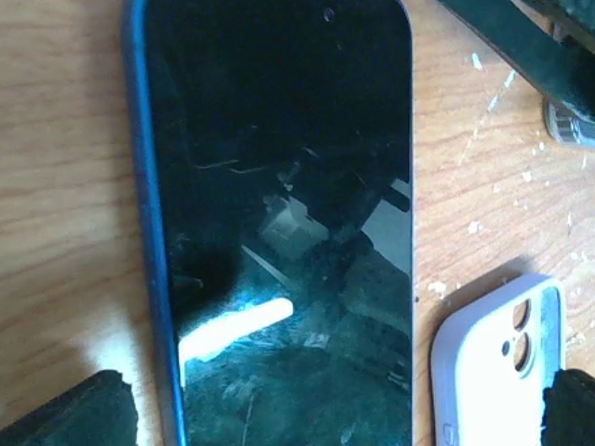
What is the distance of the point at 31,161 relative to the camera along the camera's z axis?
0.09 meters

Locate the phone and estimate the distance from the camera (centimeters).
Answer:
(283,223), 11.3 centimeters

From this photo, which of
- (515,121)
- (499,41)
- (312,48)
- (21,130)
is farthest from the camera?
(515,121)

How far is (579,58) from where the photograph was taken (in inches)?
5.33

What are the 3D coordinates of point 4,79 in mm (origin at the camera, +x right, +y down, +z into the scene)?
(-46, -23, 86)

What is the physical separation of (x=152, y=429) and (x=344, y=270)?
0.175ft

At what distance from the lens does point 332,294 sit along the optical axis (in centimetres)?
12.5

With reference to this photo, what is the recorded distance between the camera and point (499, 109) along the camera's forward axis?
0.593ft

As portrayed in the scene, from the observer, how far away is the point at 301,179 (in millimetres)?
114

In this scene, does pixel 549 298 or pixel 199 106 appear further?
pixel 549 298

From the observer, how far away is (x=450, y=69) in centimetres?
16.0

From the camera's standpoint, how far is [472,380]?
18.3 centimetres

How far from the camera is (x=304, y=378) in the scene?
0.12 metres

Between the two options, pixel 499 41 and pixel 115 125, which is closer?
pixel 115 125

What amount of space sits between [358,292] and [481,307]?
2.64 inches

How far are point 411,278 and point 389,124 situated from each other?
4.3 centimetres

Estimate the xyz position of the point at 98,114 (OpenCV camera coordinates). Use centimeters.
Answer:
(-3.5, -1.9, 9.5)

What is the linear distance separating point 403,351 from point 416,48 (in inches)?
3.37
